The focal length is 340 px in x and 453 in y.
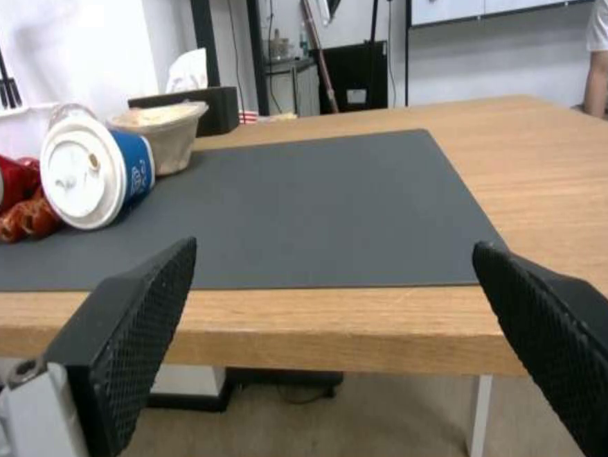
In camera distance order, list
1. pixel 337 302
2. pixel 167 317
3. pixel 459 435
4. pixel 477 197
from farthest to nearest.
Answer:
pixel 459 435 > pixel 477 197 > pixel 337 302 > pixel 167 317

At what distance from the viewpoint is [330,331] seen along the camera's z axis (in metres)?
0.181

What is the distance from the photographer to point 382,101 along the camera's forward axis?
2.697 meters

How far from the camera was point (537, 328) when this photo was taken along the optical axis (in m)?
0.089

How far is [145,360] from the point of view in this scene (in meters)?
0.083

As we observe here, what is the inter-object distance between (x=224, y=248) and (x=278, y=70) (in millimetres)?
1536

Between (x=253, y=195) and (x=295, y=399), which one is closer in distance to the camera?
(x=253, y=195)

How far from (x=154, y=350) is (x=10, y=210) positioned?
0.388 m

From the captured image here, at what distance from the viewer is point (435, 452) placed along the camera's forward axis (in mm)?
964

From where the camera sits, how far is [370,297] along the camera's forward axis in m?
0.200

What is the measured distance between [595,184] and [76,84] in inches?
42.14

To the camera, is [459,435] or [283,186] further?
[459,435]

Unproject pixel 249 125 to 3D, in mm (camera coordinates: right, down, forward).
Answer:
(-133, -186, 815)

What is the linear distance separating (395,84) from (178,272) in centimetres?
279.5

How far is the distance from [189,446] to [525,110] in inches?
44.07

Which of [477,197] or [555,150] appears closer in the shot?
[477,197]

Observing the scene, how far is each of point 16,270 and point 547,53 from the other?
3213 mm

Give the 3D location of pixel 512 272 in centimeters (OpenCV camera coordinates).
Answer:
(6.2, 1.0, 9.8)

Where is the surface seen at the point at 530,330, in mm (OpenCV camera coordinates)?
(63, 21, 92)

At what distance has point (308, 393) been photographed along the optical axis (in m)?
1.178

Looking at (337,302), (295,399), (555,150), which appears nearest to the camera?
(337,302)

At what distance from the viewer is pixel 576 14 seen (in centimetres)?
239.6

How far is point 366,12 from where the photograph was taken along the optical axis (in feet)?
8.281
